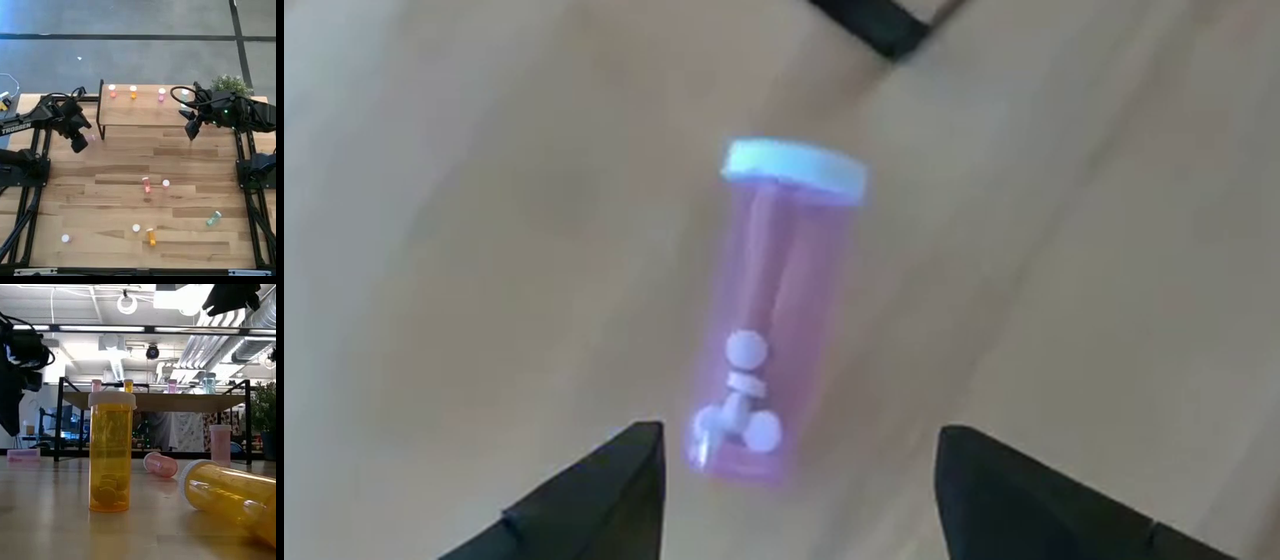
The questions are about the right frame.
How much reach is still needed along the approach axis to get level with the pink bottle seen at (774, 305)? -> The pink bottle seen at (774, 305): 6.6cm.
